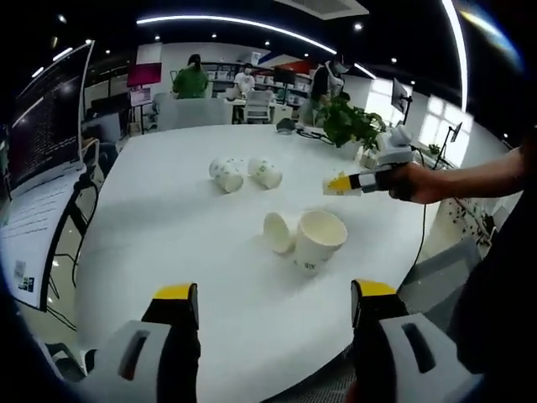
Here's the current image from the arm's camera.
Between the plant at pixel <347, 123> and the white paper cup at pixel <321, 234>, the one that comes first in depth is the white paper cup.
The estimated length of the white paper cup at pixel <321, 234> is 9.3 centimeters.
